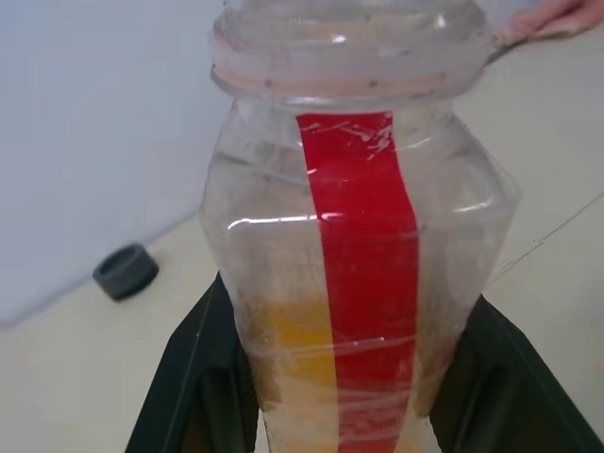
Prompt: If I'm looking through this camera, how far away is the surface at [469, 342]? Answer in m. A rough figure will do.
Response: Roughly 0.06 m from the viewpoint.

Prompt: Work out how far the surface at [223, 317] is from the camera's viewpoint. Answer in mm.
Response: About 65 mm.

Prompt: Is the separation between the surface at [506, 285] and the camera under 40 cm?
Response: Yep.

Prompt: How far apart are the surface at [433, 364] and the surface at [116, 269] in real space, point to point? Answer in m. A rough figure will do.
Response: Around 0.44 m, point to point.

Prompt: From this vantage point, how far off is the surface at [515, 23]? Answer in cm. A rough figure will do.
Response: 58 cm or so.

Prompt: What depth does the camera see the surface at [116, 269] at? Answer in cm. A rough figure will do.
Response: Its depth is about 43 cm.

